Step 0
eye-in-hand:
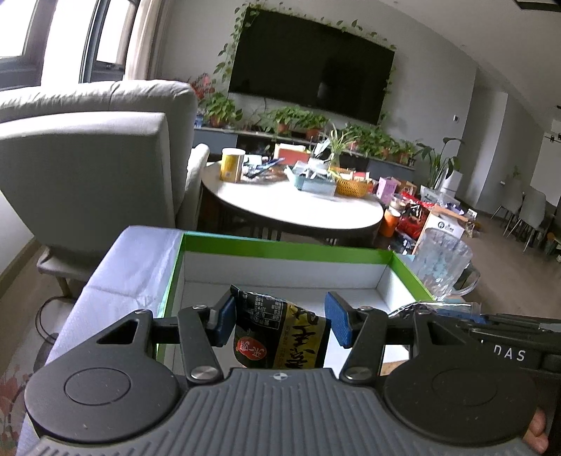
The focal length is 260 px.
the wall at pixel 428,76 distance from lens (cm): 237.7
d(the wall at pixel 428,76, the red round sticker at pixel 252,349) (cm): 349.8
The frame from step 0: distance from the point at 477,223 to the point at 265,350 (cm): 359.3
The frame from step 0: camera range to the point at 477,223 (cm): 266.5
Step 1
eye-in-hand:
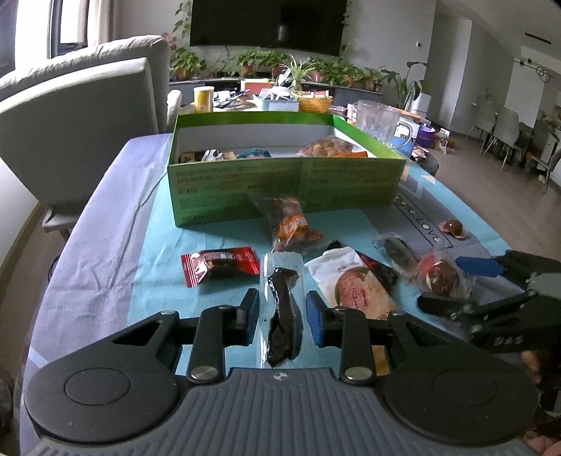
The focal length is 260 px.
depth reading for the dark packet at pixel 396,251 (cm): 25.4
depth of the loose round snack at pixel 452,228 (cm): 29.7
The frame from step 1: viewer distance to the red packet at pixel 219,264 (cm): 20.8
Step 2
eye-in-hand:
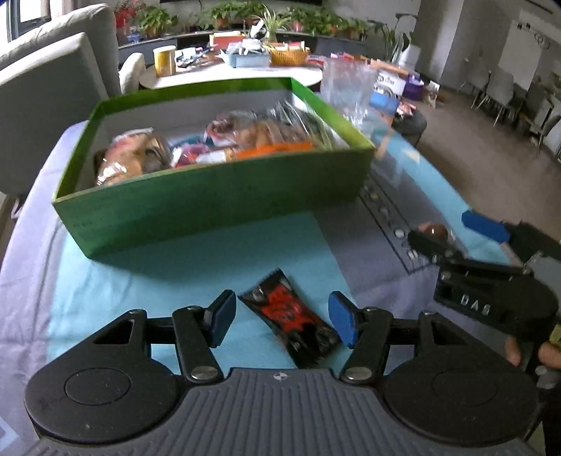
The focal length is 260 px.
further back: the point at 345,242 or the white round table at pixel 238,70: white round table at pixel 238,70
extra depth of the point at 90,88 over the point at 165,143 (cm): 11.2
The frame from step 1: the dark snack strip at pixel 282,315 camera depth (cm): 13.0
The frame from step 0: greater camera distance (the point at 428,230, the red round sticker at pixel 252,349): point at 428,230
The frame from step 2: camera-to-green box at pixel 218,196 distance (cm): 20.4
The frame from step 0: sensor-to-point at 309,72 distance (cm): 223.4
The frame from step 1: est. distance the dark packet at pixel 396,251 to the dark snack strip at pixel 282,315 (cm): 17.4
